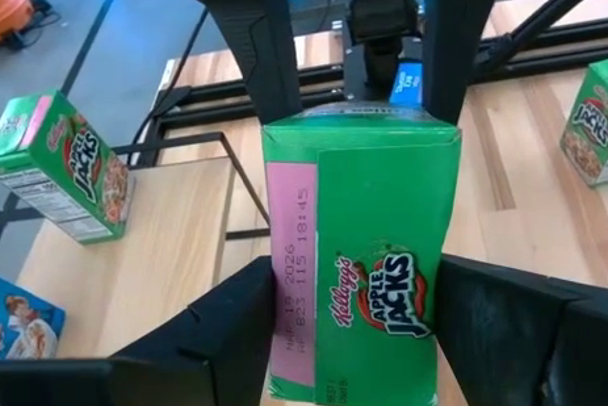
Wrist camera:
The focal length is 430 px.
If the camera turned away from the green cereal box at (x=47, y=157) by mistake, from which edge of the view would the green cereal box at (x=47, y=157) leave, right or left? Left.
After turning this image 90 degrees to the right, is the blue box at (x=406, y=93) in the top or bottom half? Bottom.
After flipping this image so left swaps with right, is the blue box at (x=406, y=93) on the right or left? Left.
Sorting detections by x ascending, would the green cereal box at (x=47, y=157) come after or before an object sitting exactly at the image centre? Before.
